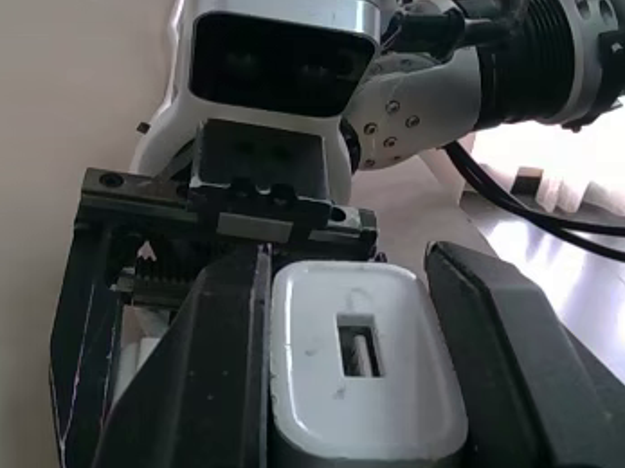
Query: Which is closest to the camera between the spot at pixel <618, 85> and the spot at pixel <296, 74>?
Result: the spot at pixel <296, 74>
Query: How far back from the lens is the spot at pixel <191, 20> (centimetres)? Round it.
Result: 15cm
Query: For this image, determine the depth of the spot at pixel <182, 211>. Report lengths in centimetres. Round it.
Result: 18cm
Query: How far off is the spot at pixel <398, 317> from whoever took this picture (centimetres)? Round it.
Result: 9cm
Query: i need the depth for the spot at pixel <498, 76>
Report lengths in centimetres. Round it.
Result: 29cm
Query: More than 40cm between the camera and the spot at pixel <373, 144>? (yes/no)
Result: no
